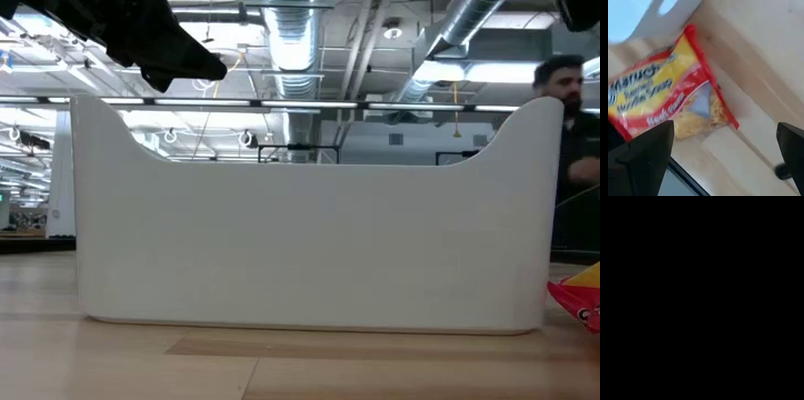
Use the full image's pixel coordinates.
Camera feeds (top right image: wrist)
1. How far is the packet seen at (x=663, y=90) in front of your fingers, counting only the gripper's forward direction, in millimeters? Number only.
72
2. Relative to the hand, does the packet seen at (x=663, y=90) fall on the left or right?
left
